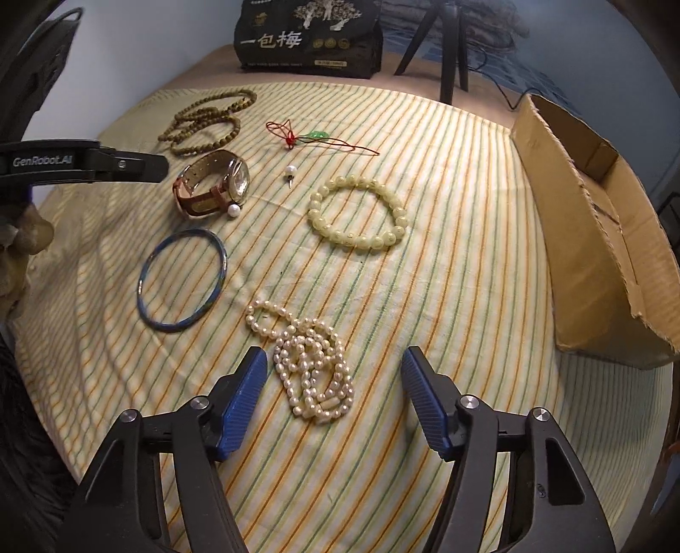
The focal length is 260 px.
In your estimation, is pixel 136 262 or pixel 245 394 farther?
pixel 136 262

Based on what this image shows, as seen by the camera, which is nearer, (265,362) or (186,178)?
(265,362)

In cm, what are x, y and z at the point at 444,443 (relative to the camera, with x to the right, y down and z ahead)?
(3.2, 4.8, 6.2)

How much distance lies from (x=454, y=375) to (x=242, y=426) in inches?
3.93

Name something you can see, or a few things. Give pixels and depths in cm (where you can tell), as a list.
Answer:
- cardboard box (595, 221)
- striped cloth (446, 170): 18.0 cm

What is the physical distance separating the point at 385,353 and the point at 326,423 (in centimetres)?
4.4

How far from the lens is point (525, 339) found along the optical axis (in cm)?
12.1

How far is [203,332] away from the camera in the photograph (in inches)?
5.04

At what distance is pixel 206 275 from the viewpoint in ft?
0.470

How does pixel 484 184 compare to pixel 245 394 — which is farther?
pixel 484 184

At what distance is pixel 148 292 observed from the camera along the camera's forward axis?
0.461ft

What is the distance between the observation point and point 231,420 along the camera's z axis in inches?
2.81

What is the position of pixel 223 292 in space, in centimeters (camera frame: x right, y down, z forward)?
(-6.3, 0.6, 13.8)

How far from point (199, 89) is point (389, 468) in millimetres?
497

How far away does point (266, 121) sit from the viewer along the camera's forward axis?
221 millimetres

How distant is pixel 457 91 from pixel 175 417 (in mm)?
464

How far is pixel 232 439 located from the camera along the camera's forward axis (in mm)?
68

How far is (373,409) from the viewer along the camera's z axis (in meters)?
0.110
